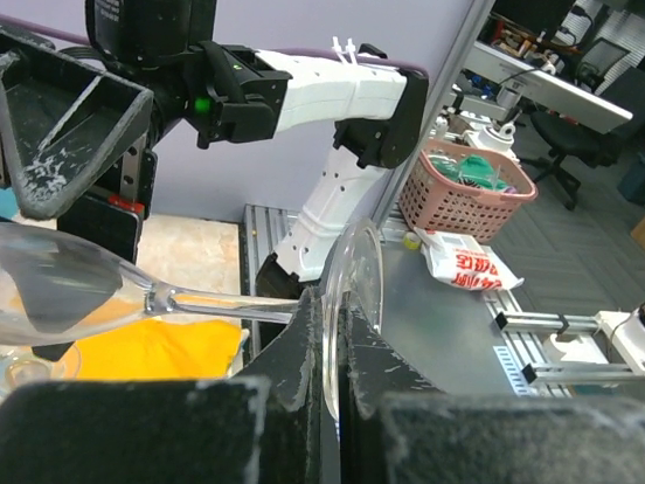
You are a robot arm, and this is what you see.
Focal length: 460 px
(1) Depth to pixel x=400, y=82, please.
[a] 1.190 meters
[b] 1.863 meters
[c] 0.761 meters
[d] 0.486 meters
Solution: [d]
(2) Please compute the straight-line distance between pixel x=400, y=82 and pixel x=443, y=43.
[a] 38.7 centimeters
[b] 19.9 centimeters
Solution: [a]
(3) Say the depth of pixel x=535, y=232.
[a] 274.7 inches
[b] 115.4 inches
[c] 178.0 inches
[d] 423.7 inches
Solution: [b]
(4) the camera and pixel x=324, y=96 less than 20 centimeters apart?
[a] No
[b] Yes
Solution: [a]
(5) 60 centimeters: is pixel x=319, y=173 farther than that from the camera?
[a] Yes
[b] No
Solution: [a]
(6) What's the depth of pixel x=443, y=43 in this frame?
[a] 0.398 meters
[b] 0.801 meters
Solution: [b]
